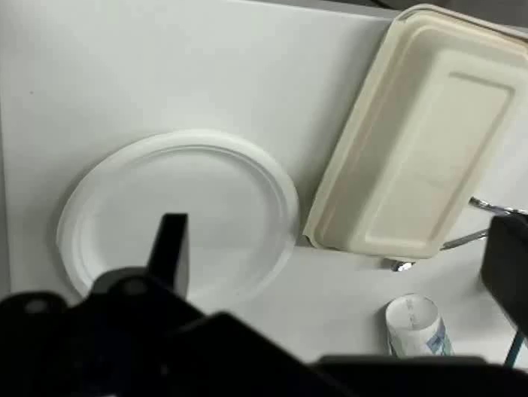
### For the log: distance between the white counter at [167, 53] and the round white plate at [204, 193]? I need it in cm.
14.0

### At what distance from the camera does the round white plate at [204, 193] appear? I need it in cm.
51.7

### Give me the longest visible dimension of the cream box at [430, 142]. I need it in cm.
21.8

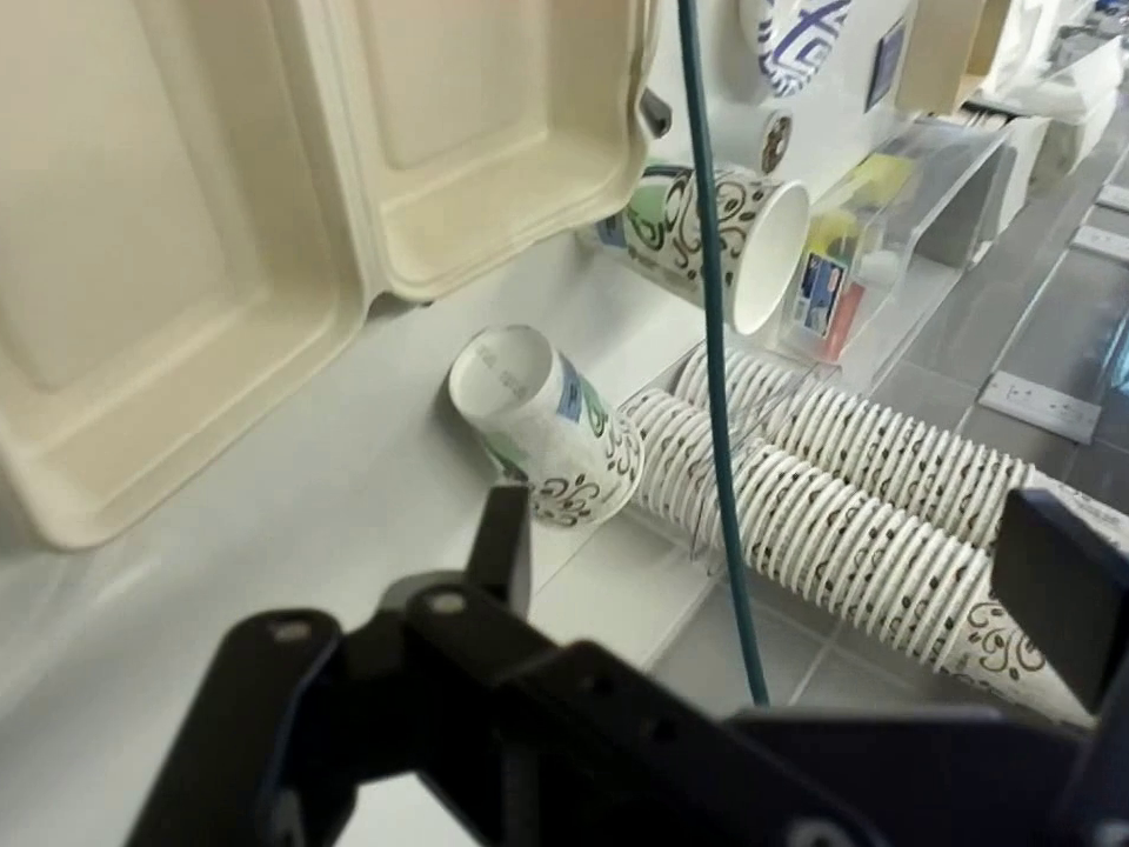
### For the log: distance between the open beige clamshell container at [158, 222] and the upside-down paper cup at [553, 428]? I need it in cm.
22.2

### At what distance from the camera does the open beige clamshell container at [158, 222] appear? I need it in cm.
28.6

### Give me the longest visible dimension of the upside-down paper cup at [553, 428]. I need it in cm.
13.6

